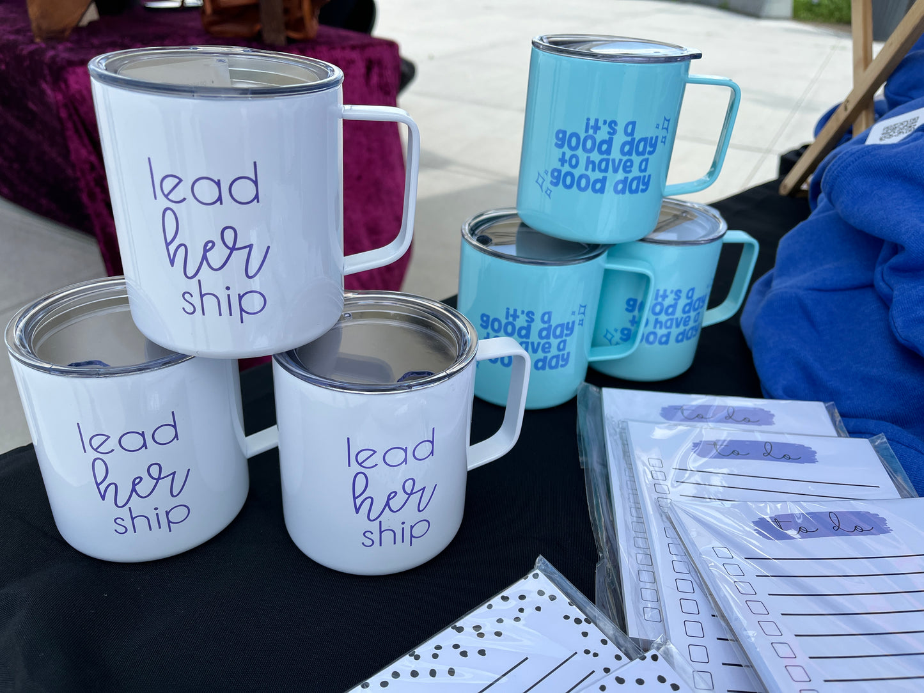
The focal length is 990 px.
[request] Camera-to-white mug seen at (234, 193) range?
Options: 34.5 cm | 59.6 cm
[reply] 34.5 cm
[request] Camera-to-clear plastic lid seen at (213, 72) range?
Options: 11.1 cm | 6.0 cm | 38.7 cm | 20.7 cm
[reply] 38.7 cm
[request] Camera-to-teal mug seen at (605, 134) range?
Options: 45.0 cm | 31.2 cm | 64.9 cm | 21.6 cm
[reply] 45.0 cm
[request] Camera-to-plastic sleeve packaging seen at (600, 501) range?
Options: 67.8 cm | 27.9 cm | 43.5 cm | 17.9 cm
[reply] 43.5 cm
